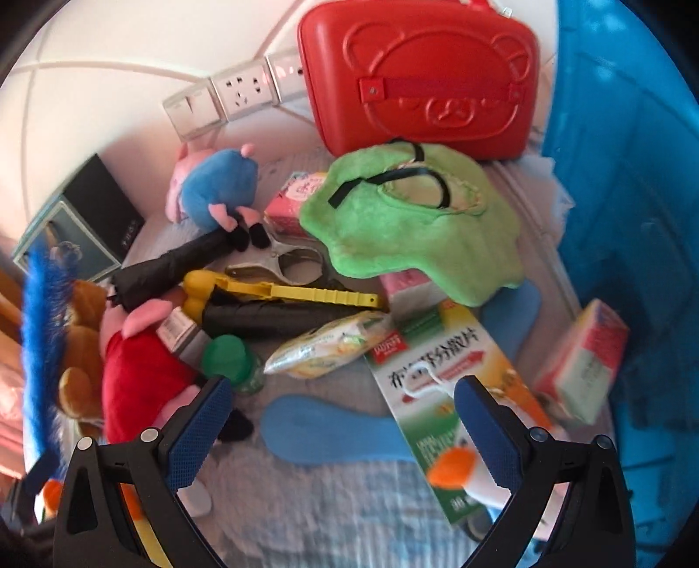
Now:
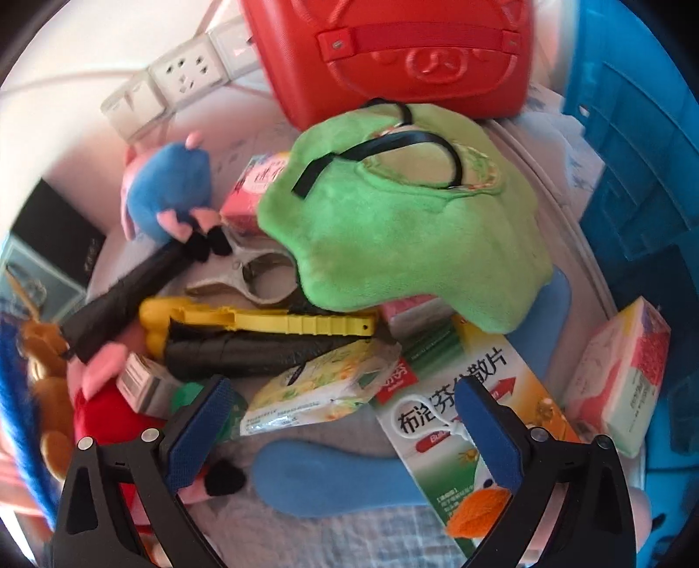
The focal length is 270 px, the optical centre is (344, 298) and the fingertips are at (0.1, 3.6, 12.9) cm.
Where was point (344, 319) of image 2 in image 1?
[357, 294]
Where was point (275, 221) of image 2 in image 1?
[312, 221]
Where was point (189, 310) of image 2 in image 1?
[232, 281]
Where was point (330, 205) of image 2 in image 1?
[356, 214]
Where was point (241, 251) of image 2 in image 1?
[278, 244]
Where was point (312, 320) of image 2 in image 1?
[333, 293]
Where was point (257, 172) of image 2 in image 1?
[298, 185]
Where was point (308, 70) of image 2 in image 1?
[347, 108]
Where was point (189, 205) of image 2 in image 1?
[237, 203]
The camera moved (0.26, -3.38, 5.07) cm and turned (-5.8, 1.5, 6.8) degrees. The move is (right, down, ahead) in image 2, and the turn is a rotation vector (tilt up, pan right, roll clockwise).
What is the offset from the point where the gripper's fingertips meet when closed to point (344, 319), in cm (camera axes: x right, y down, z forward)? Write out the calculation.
Match in image 1: (357, 294)
Lens distortion: small
Without the rotation = (357, 294) rotated by (5.8, -1.5, -6.8) degrees = (348, 266)
Parallax in y = 266 - 319 = -53 px
Pixels from centre = 266 - 298 = -32 px
Depth = (focal length * move down - pixels from centre * move ahead) / parallax = (270 * (-3.38) - (-32) * 5.07) / (-53) = (-912.6 - (-162.24)) / (-53) = -750.36 / (-53) = 14.2 cm
Right of the camera = (x - centre x) * depth / focal length = (344 - 344) * 14.2 / 270 = 0.0 cm
Down from the camera = (y - centre y) * depth / focal length = (319 - 298) * 14.2 / 270 = 1.1 cm
Offset = (right, down, depth) - fingertips = (0.0, 1.1, 14.2) - (0.1, 3.6, 12.9) = (-0.1, -2.5, 1.3) cm
Between the fingers? no
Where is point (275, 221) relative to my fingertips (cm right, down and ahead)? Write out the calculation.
Match in image 1: (312, 221)
Lens distortion: small
Without the rotation = (312, 221) rotated by (5.8, -1.5, -6.8) degrees = (293, 195)
Parallax in y = 195 - 221 = -26 px
Pixels from centre = 195 - 298 = -103 px
Depth = (focal length * move down - pixels from centre * move ahead) / parallax = (270 * (-3.38) - (-103) * 5.07) / (-26) = (-912.6 - (-522.21)) / (-26) = -390.39 / (-26) = 15.0 cm
Right of the camera ~ -4.1 cm
Down from the camera ~ -4.5 cm
Offset = (right, down, depth) - fingertips = (-4.1, -4.5, 15.0) - (0.1, 3.6, 12.9) = (-4.2, -8.1, 2.1) cm
Between the fingers? no
